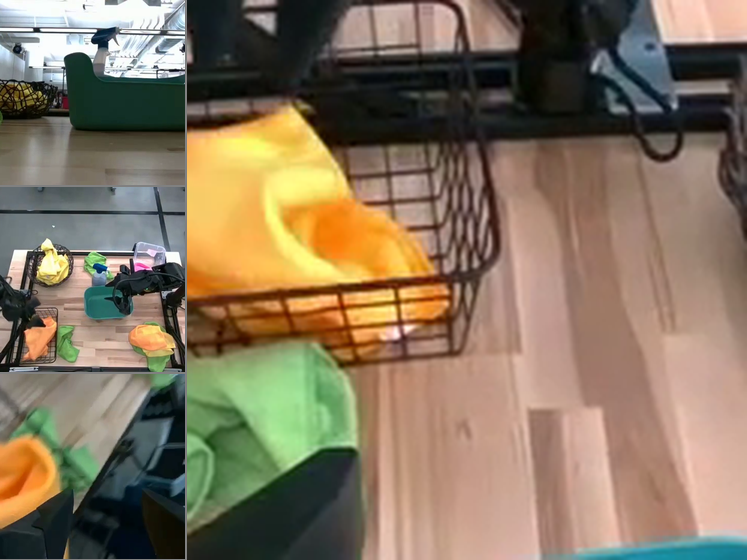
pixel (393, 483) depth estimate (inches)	22.0
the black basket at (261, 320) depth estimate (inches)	21.8
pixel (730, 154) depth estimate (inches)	23.8
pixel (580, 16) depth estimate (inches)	24.9
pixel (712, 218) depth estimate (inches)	26.6
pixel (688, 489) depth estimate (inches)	21.8
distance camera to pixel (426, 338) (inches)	24.3
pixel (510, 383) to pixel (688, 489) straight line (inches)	4.8
